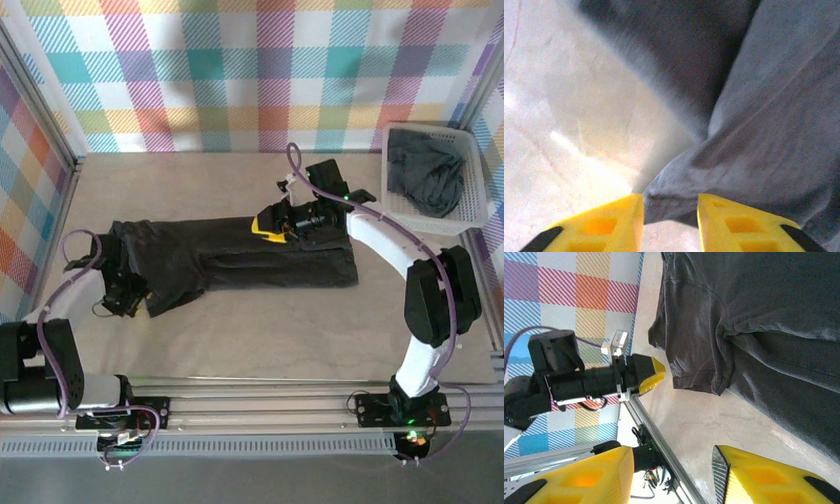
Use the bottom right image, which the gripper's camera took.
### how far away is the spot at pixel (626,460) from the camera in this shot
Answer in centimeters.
It's roughly 8.1 cm from the lens.

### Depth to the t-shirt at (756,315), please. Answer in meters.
It's roughly 0.237 m from the lens.

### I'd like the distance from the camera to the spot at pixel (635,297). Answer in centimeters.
It's 65.1 cm away.

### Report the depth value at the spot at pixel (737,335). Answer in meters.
It's roughly 0.263 m from the lens.

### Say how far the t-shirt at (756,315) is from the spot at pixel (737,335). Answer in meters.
Best guess: 0.035 m.

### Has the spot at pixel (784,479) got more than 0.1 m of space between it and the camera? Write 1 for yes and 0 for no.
0

